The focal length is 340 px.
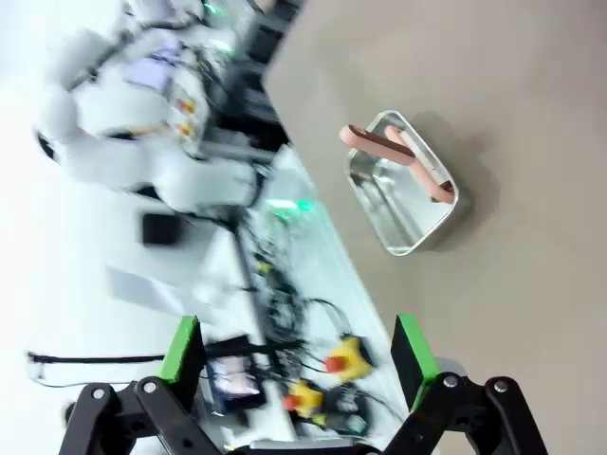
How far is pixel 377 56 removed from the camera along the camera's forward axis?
53.7 cm

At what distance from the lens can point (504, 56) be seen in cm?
34.9

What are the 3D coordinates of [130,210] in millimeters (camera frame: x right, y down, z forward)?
(-1492, -191, 2683)

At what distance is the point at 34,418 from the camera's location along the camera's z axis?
1.493 metres

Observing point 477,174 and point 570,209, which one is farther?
point 477,174

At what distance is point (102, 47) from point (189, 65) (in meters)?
1.688

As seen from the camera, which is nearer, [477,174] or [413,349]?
[413,349]

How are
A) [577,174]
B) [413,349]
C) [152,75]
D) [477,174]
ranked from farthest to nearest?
[152,75]
[477,174]
[577,174]
[413,349]

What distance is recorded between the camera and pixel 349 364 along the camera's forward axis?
689 millimetres

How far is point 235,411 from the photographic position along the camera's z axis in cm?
99.2

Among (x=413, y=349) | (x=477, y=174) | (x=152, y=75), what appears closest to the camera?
(x=413, y=349)

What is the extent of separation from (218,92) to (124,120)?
5.001ft

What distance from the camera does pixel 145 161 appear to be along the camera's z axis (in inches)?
29.31

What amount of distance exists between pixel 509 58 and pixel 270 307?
92.3 centimetres

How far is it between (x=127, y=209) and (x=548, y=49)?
2979 mm

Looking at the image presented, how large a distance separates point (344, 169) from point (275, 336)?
0.620m

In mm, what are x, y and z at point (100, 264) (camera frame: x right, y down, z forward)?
(-1601, 248, 2356)

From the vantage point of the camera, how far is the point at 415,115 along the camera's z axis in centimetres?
47.4

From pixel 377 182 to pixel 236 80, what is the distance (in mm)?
1624

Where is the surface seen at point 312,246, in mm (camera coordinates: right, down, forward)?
(21, 37, 918)

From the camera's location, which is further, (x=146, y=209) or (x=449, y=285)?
(x=146, y=209)

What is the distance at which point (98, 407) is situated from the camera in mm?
76

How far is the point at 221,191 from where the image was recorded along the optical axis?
0.839m
